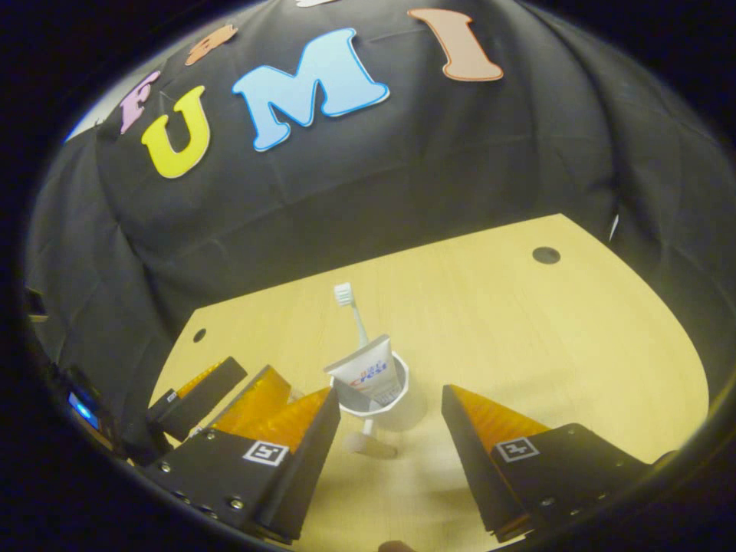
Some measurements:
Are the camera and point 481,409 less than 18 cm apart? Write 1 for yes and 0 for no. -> 1
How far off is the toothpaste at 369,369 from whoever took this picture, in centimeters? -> 15.2 cm.
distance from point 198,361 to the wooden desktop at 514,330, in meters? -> 0.656 m.
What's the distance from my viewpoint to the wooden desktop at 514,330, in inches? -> 11.2 in.
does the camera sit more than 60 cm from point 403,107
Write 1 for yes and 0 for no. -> 0
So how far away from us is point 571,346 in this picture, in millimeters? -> 221 mm.
